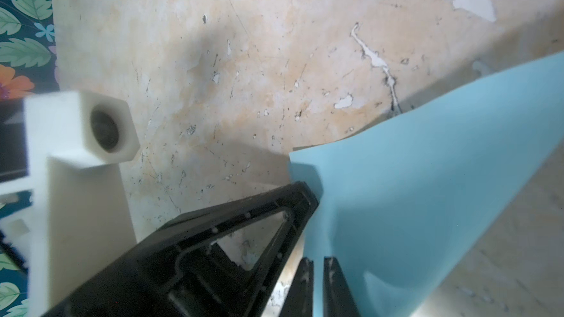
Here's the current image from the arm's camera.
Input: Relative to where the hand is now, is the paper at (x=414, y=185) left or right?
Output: right
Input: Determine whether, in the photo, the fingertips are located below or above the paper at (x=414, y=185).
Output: below
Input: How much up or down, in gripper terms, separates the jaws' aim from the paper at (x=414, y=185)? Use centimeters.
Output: 3.1 up
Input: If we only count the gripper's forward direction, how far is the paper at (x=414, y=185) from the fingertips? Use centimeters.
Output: 1.6
